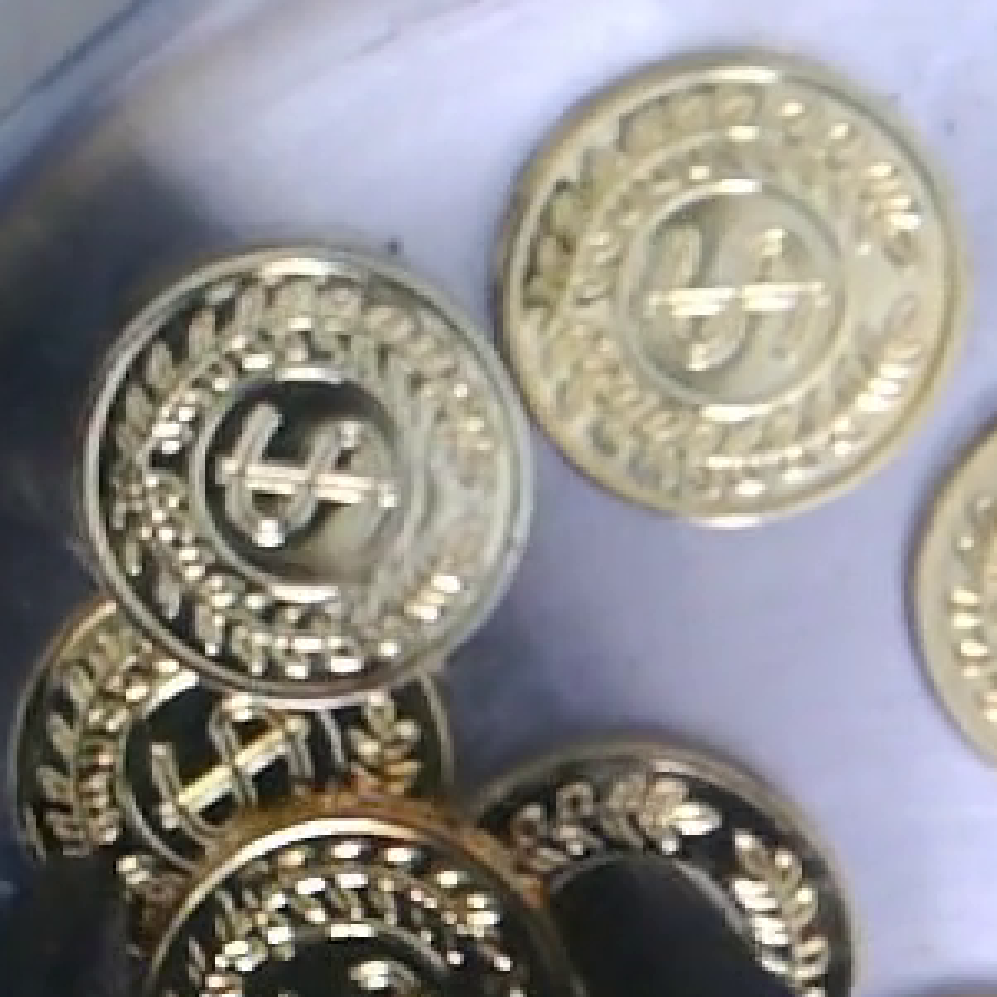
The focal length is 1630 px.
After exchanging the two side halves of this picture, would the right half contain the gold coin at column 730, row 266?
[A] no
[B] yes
A
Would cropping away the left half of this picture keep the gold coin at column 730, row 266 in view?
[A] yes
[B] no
A
